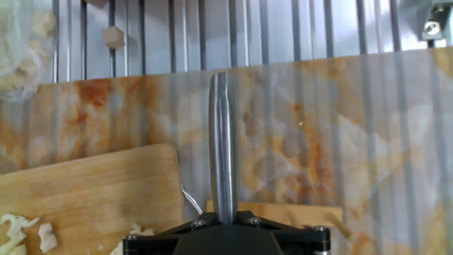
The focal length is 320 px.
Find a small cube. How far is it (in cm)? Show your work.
Pixel: (112, 34)
Endpoints: (110, 27), (116, 47)
Apparent size = √((116 - 110)² + (47 - 27)²) = 21 px
True size ≈ 2.6 cm
Depth = focal length × true size / apparent size = 320 × 2.6 / 21 = 39.6 cm
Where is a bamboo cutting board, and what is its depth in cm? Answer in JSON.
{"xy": [100, 193], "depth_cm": 39.4}
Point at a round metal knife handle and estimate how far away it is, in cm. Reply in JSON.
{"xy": [224, 210], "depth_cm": 14.8}
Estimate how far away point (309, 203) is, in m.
0.388
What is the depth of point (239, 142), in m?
0.401
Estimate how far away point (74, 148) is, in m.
0.420
